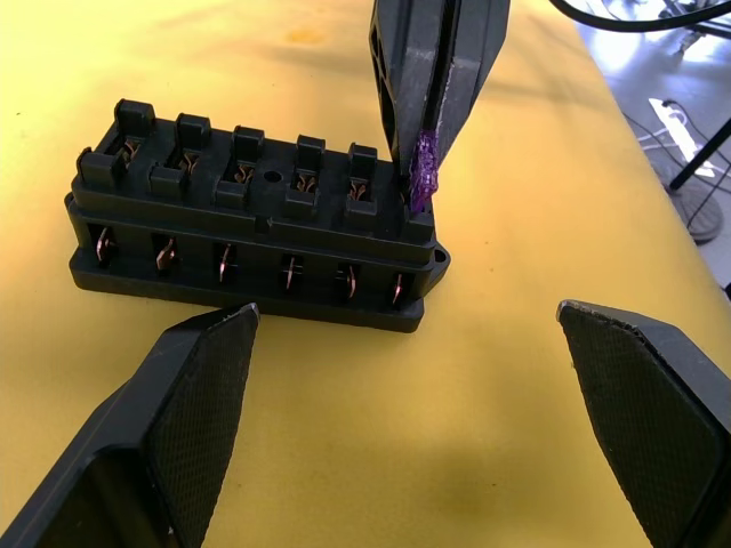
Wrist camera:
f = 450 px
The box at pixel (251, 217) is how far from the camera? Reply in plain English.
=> The depth is 10.8 cm.
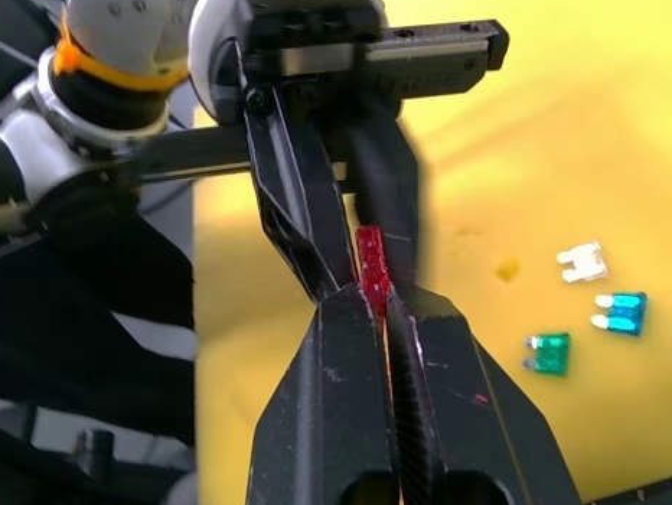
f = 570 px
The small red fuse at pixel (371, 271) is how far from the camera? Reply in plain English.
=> The depth is 9.6 cm.
